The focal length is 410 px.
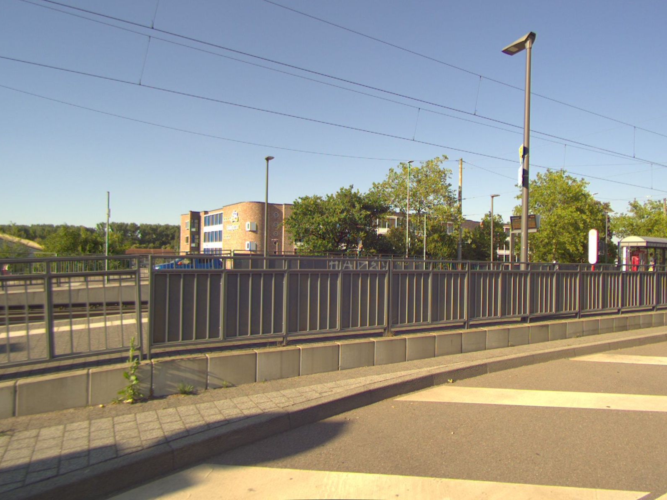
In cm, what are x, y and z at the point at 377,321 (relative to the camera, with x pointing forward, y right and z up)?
(524, 56, -87)

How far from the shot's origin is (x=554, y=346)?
20.6ft

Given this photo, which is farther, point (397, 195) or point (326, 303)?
point (397, 195)

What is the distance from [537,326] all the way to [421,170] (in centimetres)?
3422

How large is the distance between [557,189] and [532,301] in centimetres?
4663

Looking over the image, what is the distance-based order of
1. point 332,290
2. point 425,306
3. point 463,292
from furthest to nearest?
point 463,292 > point 425,306 > point 332,290

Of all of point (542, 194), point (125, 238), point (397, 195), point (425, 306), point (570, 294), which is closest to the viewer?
point (425, 306)

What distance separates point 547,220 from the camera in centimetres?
4603

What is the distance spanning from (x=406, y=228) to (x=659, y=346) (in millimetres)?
37881

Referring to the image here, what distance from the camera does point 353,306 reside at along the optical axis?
5.04m

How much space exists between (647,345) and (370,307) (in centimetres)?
544

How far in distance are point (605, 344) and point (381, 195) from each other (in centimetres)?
3361

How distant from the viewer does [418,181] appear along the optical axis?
4246cm

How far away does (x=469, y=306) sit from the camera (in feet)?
19.8

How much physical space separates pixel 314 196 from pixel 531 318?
32.3 m

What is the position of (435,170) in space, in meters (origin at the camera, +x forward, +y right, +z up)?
(38.14, 9.47, 7.12)

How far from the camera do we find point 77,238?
102ft

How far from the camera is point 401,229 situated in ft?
143

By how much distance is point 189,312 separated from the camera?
13.5 feet

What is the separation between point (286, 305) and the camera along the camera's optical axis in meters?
4.60

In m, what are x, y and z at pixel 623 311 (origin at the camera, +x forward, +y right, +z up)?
(8.18, 5.85, -1.19)

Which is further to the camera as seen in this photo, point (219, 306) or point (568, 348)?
point (568, 348)

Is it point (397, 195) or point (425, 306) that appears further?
point (397, 195)
